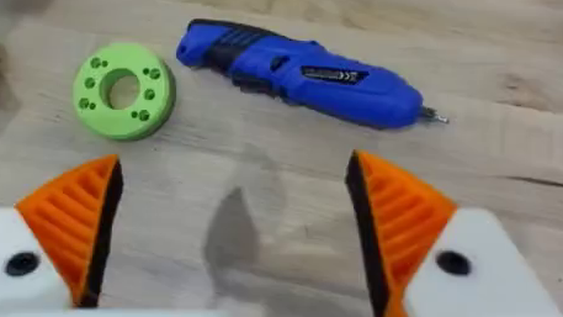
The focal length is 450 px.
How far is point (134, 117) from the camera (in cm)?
39.9
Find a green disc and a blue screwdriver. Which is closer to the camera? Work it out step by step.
Green disc: pixel (120, 61), depth ≈ 40.5 cm
Blue screwdriver: pixel (282, 67), depth ≈ 36.3 cm
Comparison: 36.3 < 40.5
Answer: blue screwdriver
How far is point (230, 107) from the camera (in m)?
0.40
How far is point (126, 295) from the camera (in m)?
0.39
